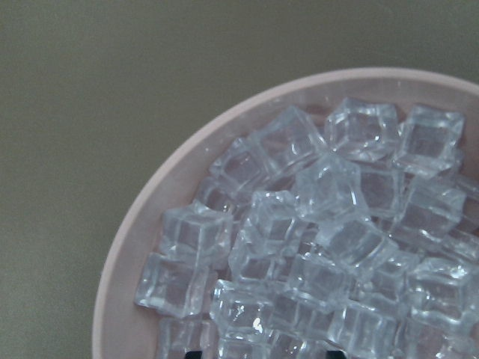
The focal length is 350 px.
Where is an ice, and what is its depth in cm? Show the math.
Pixel: (172, 287)
Endpoints: (140, 278), (203, 294)
Size in pixels = sqrt((203 - 140)^2 + (294 - 278)^2) = 65 px
Real size ≈ 2.9 cm
Depth = focal length * real size / size in pixels = 350 * 2.9 / 65 = 15.6 cm
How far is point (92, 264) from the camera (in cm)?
22.3
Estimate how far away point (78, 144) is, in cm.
22.0
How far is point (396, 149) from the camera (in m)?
0.148
